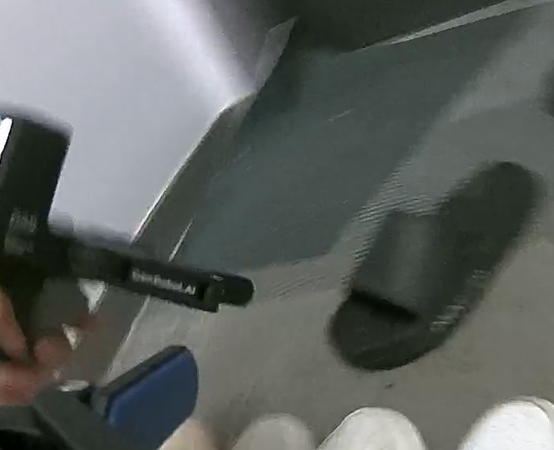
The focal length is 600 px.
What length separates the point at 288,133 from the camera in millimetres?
1100

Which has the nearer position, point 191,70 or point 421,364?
point 421,364

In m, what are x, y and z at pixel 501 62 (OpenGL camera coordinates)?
(0.358, 0.266, -0.911)

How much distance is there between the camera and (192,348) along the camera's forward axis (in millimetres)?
733

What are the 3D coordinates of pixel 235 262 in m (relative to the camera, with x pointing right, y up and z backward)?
(-0.058, -0.051, -0.838)

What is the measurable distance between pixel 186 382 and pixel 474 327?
17.98 inches

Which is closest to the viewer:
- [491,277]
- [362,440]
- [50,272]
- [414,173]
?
[50,272]

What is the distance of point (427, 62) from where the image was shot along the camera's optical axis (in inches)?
41.10

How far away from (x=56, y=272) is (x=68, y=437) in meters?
0.246

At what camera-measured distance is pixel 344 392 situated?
1.820 ft

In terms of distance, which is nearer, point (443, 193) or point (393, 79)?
point (443, 193)

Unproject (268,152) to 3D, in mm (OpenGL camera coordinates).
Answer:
(-16, 129, -1073)

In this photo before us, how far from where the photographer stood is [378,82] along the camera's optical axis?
1084 mm

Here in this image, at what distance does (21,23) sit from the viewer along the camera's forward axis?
80.1 cm

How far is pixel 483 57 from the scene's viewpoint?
3.138 ft

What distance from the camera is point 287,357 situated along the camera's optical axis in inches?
24.92

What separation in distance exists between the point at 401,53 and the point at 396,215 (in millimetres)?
599

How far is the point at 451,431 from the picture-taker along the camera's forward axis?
457 millimetres

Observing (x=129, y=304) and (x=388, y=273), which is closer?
(x=388, y=273)

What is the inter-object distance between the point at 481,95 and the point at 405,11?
0.401 meters

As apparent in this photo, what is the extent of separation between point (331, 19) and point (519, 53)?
466mm

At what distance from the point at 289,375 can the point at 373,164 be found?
36.6 centimetres

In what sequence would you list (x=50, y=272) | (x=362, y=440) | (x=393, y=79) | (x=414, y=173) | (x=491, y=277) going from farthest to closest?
(x=393, y=79)
(x=414, y=173)
(x=491, y=277)
(x=362, y=440)
(x=50, y=272)
